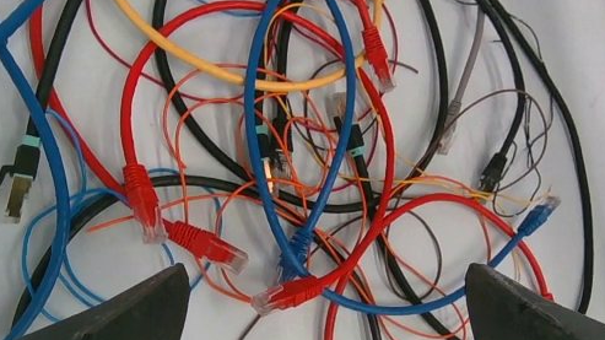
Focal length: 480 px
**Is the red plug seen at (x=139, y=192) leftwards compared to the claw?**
yes

